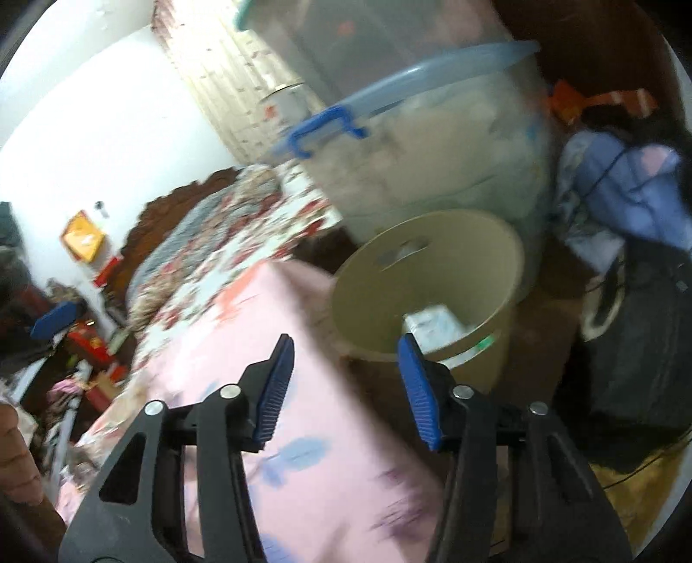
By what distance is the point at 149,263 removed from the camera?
1.69m

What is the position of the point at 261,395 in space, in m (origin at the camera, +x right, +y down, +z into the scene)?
(-0.027, 0.038, 0.077)

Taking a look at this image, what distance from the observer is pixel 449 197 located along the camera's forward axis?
0.31 m

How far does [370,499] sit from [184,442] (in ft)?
0.35

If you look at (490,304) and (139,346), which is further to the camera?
(139,346)

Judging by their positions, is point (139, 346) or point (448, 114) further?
point (139, 346)

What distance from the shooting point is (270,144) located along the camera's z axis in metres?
1.69

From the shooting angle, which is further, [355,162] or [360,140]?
[355,162]

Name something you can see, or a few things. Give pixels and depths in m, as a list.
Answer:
- pale carton [433,325]: 0.316 m

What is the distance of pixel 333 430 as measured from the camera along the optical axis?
15.8 cm

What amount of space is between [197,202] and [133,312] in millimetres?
1274

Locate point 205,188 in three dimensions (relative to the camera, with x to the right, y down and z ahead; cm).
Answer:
(-129.7, -83.3, 211.9)

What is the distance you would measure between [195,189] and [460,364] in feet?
8.31

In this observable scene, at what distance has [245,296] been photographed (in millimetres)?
452

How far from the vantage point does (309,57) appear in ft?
1.08

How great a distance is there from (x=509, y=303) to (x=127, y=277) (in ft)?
8.51

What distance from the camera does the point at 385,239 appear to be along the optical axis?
362 mm

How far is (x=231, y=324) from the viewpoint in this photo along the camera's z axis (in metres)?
0.39
